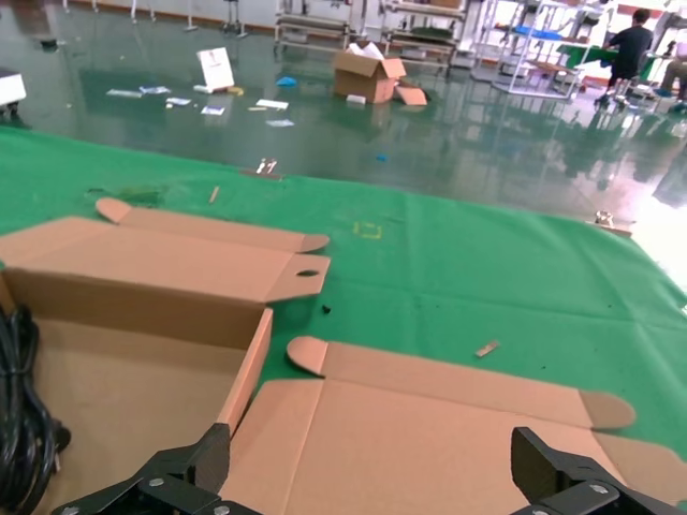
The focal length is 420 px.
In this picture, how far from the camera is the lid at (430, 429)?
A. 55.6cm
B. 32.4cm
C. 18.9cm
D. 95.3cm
B
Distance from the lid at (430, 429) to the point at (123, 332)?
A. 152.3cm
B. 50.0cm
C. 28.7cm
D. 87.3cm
C
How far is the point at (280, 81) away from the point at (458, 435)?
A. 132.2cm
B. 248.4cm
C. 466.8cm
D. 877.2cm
C
